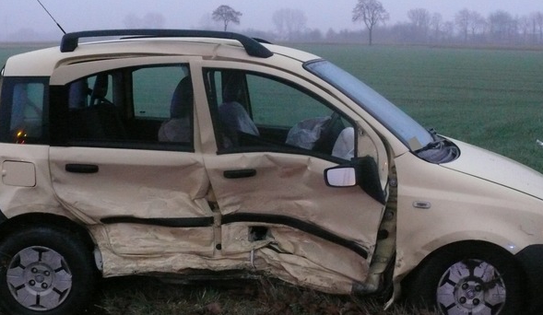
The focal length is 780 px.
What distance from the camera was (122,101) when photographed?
556 centimetres

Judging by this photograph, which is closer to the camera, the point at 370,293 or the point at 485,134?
the point at 370,293

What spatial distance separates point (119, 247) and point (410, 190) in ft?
6.06

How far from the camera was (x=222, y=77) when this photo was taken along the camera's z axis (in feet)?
16.4

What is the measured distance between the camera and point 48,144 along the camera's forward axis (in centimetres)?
489

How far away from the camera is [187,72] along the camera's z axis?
4.89 m

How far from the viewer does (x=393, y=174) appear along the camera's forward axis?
4.66 m

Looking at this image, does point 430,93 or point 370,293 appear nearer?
point 370,293

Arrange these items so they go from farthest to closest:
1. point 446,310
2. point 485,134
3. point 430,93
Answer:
point 430,93 → point 485,134 → point 446,310

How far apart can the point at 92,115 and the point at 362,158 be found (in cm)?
180

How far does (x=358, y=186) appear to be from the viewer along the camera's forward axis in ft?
15.1

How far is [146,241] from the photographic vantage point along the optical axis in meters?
4.93

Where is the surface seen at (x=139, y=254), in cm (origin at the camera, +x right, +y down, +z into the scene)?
(-83, 61, 491)

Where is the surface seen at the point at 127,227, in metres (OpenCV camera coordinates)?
(-0.91, 0.44, 4.93)

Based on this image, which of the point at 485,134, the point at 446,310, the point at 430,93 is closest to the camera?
the point at 446,310

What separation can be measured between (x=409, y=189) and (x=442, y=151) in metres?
0.64

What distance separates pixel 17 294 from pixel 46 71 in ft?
4.70

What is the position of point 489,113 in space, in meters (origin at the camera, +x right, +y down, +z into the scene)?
(5.55, -1.12, 19.92)

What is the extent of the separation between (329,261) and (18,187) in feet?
6.52

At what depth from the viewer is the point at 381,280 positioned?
474cm

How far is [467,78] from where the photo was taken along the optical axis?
3874cm

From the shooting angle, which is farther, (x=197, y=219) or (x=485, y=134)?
(x=485, y=134)

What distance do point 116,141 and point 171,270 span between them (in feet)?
2.92
